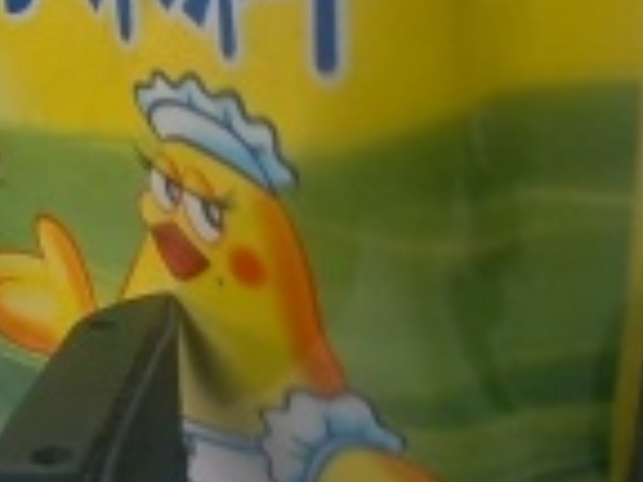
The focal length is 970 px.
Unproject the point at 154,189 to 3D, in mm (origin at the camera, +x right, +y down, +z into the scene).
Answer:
(-15, -4, 85)

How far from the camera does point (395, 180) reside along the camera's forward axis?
82 mm

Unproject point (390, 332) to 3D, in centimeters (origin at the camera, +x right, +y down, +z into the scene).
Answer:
(0.6, 0.9, 9.1)

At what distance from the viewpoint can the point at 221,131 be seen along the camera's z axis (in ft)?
0.29

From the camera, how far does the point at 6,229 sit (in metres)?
0.10

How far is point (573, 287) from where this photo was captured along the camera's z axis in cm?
7.6

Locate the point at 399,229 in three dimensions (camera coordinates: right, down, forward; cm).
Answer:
(0.7, -0.1, 8.4)

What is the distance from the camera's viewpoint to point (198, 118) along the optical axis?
0.09 metres

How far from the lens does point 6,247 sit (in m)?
0.10

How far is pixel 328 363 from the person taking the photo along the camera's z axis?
3.31 inches

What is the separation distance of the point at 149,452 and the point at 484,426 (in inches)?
1.12

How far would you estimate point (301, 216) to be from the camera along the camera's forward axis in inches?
3.46

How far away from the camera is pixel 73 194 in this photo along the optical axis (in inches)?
3.61

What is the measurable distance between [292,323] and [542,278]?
22 mm
